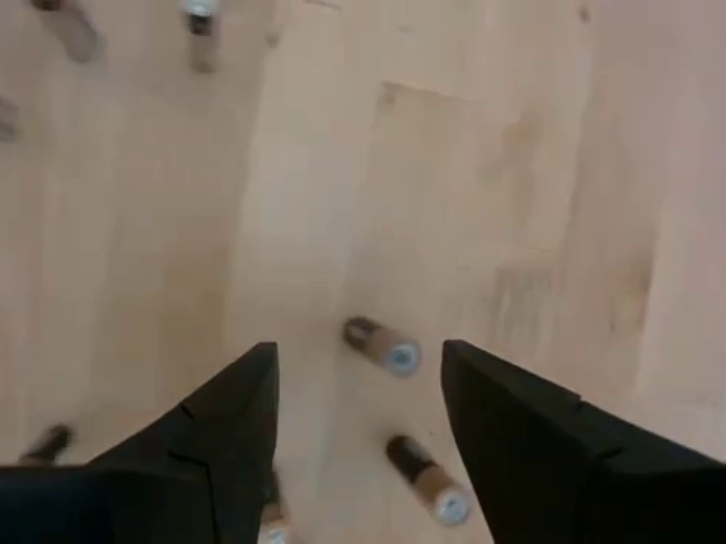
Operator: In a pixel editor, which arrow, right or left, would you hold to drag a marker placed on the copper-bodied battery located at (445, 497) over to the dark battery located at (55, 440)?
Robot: Left
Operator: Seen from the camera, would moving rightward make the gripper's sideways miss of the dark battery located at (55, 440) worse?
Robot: Yes
